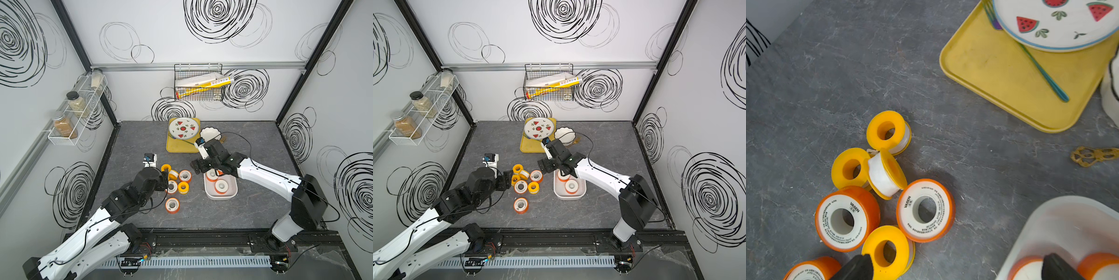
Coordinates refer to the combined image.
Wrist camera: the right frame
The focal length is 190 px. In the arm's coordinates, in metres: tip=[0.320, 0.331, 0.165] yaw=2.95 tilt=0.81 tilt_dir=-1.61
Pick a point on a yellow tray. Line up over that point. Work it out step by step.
Yellow tray: at (1000, 70)
Spot straight below the gripper: (976, 241)
Error right in the image ≈ 0.042 m
Error up in the image ≈ 0.229 m
Image right, in the arm's axes = (cos(yaw), sin(yaw)) = (cos(2.95), sin(2.95)) = (-0.982, 0.190)
Image up, in the arm's axes = (-sin(yaw), cos(yaw)) = (-0.190, -0.982)
Move = error right * image right + error up * image up = 0.042 * (-0.982, 0.190) + 0.229 * (-0.190, -0.982) = (-0.085, -0.217) m
Target = tip + move = (0.320, 0.331) + (-0.085, -0.217) = (0.235, 0.114) m
Length of the move = sqrt((-0.085)^2 + (-0.217)^2) = 0.233 m
Lined up already (within 0.02 m)? 0.233 >= 0.02, so no
